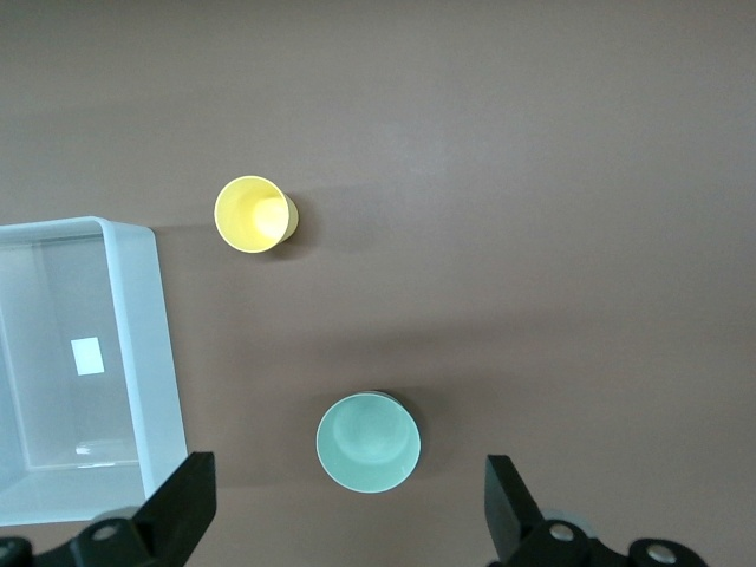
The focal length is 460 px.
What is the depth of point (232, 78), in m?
0.52
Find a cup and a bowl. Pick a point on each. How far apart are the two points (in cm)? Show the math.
Cup: at (254, 215), depth: about 53.5 cm
Bowl: at (369, 443), depth: about 57.1 cm
Difference in the image plane: about 30.9 cm
Depth difference = 57.1 - 53.5 = 3.6 cm
Straight-line distance = sqrt(difference in the image plane^2 + depth difference^2) = sqrt(30.9^2 + 3.6^2) = 31.1 cm
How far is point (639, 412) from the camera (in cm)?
54.7
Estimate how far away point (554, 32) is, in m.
0.49
